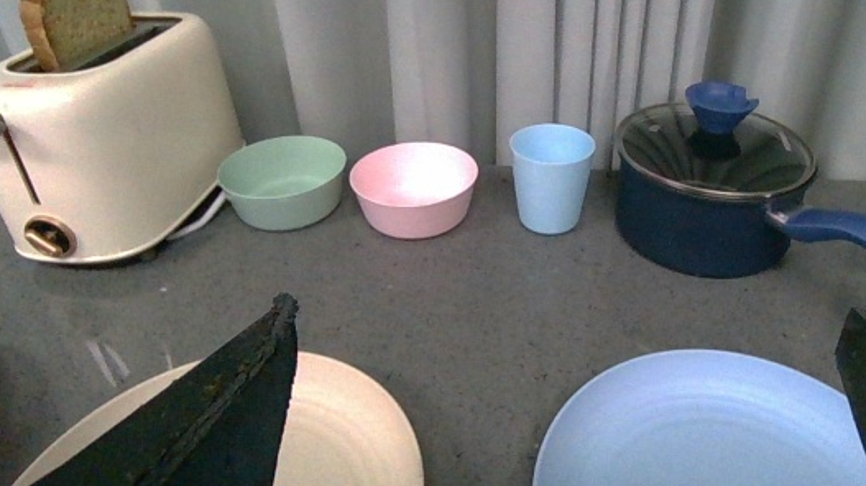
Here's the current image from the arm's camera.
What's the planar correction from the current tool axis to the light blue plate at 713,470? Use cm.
right: 11.2, down: 26.7
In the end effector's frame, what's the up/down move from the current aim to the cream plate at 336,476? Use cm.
down: 25.7
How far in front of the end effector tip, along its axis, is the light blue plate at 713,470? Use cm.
16.9
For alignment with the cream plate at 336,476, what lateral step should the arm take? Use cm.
left: 10.5
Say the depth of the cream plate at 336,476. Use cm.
36.5
